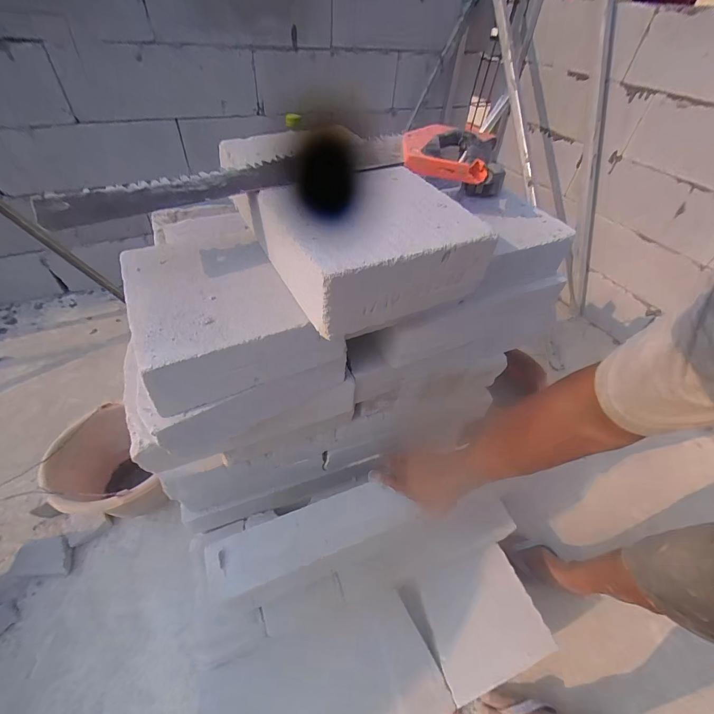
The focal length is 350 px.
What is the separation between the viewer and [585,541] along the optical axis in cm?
100.3

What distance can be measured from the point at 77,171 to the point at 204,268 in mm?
1434

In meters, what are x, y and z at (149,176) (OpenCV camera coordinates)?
(-0.894, -0.778, 1.510)

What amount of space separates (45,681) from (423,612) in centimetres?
75.6

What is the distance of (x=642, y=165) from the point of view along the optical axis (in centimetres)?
127.6

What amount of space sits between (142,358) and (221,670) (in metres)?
0.599

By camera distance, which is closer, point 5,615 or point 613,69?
point 5,615

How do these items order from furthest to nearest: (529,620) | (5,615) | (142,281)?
(5,615)
(529,620)
(142,281)

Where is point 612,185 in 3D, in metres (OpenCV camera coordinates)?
(1.001, -0.674, 1.377)

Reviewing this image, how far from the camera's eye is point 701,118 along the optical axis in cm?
108.4

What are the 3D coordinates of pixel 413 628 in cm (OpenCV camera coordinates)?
(10.8, 51.4, 66.6)

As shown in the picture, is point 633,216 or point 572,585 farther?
point 633,216

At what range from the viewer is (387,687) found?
1.984 ft

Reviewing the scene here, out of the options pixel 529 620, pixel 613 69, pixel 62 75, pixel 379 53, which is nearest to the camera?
pixel 529 620

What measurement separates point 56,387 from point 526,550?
58.51 inches

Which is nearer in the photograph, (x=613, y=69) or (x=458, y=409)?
(x=458, y=409)

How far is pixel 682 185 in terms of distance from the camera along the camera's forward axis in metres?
1.183

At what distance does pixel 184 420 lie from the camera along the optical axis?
1.169 feet

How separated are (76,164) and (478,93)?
1.860 metres

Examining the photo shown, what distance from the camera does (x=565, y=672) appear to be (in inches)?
30.04

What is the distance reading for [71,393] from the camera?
1.166m

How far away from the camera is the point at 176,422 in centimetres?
35.4

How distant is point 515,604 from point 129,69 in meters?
1.879
